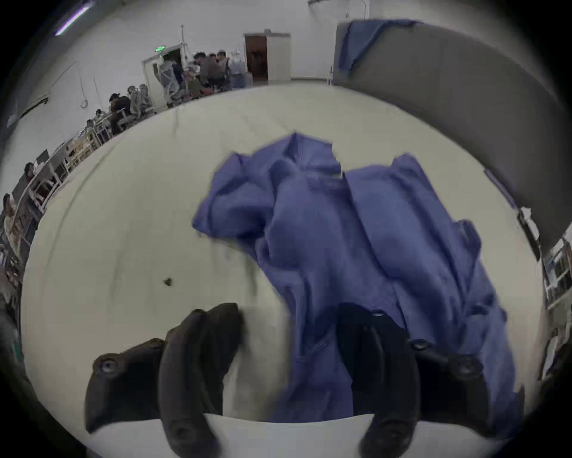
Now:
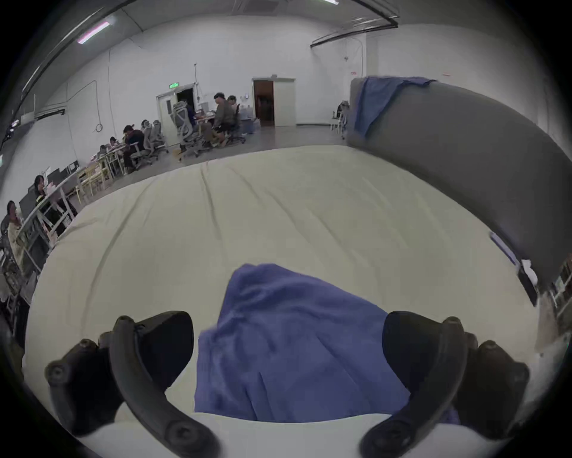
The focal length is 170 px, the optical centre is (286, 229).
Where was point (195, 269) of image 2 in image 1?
[143, 163]
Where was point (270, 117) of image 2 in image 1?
[263, 72]
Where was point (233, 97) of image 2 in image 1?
[223, 53]
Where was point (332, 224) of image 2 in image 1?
[284, 119]
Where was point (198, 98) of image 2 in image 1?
[185, 57]
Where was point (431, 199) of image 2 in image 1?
[414, 124]
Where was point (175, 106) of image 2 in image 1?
[160, 67]
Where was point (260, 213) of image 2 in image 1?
[216, 119]
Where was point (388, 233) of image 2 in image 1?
[349, 128]
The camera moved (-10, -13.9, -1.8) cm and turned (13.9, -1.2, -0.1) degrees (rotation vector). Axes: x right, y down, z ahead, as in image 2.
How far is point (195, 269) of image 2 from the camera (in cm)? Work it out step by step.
Match in image 1: (143, 163)
Lens distortion: too large to triangulate
Depth ≈ 27.8 cm
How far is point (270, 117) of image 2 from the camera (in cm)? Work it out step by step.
Match in image 1: (263, 72)
Lens distortion: too large to triangulate
Depth ≈ 591.0 cm
